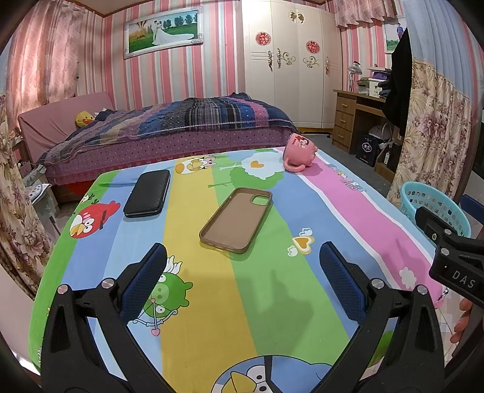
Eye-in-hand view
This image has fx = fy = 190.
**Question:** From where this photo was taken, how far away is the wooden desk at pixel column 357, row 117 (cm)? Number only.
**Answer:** 167.7

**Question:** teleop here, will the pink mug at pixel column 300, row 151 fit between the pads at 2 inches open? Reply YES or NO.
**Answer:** NO.

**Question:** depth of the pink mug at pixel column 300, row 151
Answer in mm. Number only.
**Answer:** 421

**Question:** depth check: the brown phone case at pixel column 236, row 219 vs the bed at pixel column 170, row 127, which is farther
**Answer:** bed

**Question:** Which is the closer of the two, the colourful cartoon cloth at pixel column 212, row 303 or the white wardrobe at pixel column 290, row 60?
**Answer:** colourful cartoon cloth

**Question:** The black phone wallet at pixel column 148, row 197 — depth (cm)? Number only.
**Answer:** 33.4

